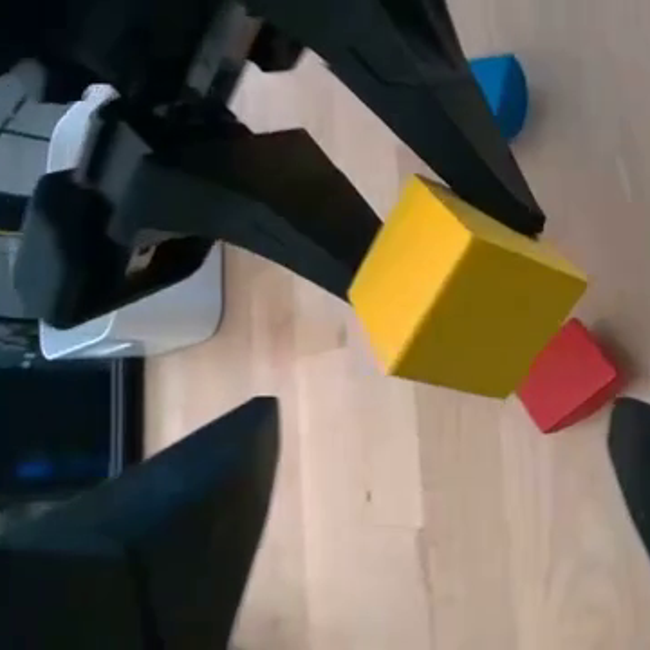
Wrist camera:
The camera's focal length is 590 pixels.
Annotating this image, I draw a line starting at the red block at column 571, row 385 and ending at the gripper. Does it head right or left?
left

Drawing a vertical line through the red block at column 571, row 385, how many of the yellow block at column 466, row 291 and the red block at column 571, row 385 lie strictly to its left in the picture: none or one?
one

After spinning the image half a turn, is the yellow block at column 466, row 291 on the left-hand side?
yes

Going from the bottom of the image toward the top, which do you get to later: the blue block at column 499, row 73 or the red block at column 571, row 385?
the blue block

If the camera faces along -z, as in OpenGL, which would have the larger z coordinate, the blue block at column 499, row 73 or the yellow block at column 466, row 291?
the yellow block

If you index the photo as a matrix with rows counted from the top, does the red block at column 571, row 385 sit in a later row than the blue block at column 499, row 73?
yes

